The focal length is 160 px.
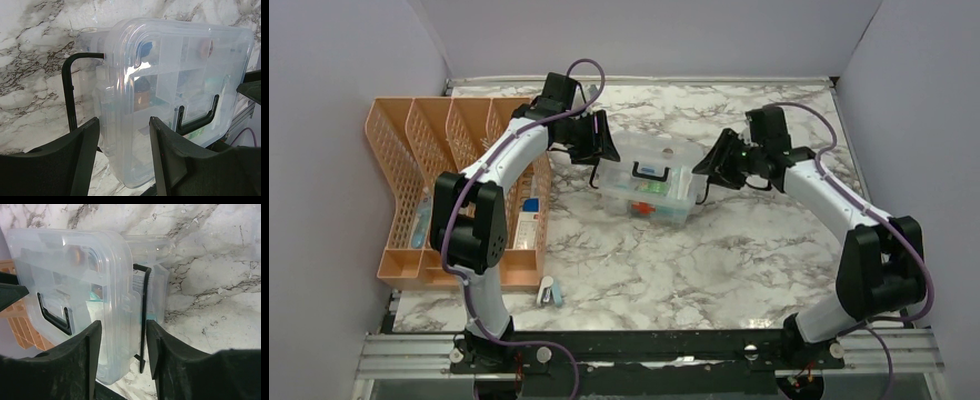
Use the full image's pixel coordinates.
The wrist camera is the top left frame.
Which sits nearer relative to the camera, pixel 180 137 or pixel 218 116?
pixel 180 137

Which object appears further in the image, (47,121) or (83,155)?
(47,121)

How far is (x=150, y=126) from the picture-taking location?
0.132 metres

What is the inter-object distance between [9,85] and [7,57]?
0.106 feet

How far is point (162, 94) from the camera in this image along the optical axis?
0.144 m

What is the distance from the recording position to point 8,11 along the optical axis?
0.545ft

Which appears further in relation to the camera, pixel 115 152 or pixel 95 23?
pixel 95 23

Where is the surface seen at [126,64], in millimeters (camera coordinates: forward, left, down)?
(112, 3, -25)

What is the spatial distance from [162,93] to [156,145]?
54 millimetres

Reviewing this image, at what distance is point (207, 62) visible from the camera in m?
0.169

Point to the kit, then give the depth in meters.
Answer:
(183, 73), 0.151 meters

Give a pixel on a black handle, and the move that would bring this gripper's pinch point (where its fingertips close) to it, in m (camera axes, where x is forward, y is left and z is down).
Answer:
(198, 118), offset (0.050, -0.090, 0.005)

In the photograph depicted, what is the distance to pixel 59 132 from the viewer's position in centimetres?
24.2

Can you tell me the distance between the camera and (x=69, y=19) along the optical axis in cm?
19.9

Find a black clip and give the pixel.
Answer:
(67, 93)

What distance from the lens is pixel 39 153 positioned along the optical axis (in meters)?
0.066

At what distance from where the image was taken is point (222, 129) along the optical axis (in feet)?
0.845

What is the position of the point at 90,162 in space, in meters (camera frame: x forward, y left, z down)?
(0.111, 0.029, 0.044)

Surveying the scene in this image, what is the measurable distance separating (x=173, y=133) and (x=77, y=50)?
177 mm

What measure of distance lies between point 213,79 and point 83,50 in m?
0.171
